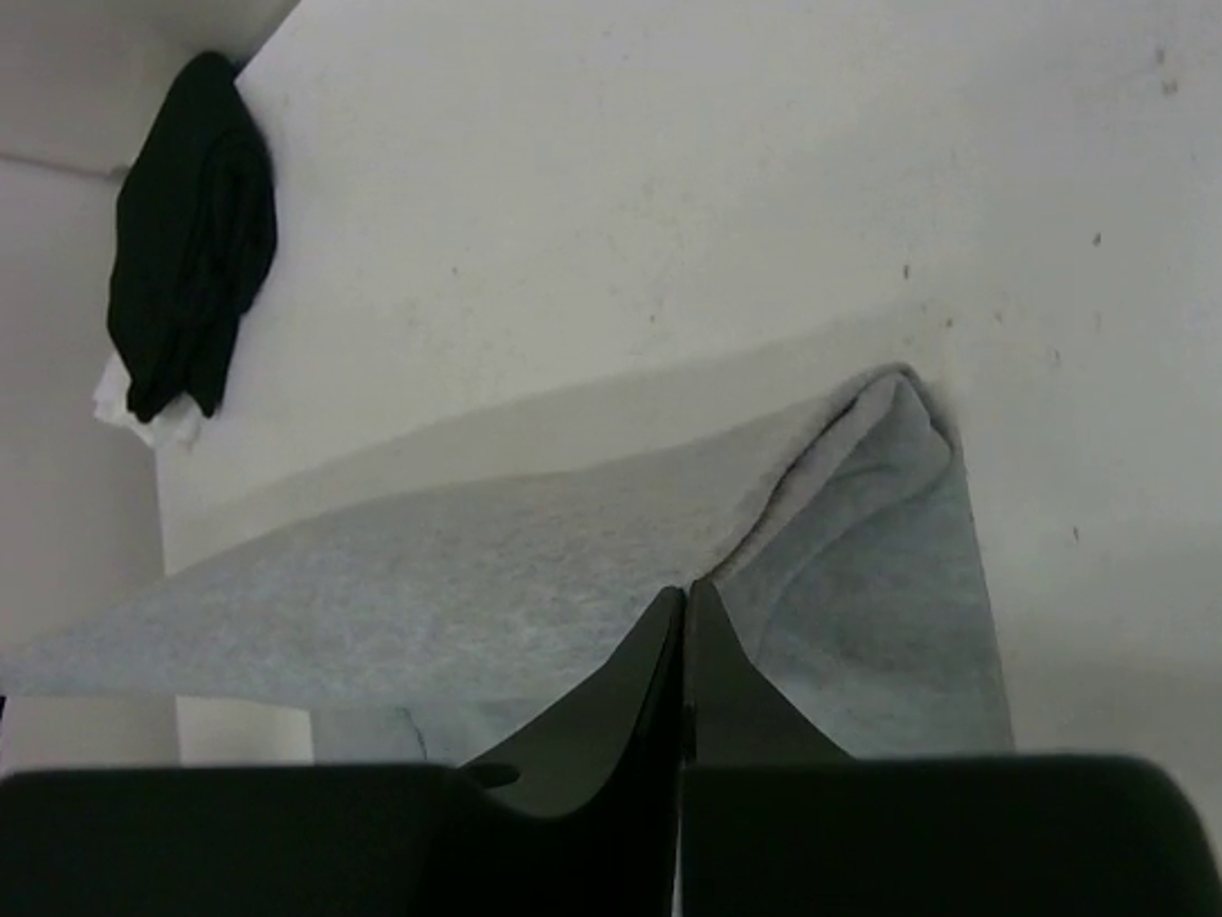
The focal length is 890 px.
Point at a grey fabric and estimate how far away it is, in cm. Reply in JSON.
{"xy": [427, 616], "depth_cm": 23.2}
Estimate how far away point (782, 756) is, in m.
0.079
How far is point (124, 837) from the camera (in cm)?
3.2
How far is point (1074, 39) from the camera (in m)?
0.217
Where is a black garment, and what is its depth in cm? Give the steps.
Position in the image: (198, 194)
Endpoints: (182, 391), (210, 55)
Size in pixels = sqrt((210 - 182)^2 + (391 - 55)^2) = 337 px
True size ≈ 22.2 cm
Distance = focal length * true size / size in pixels = 890 * 22.2 / 337 = 58.6 cm
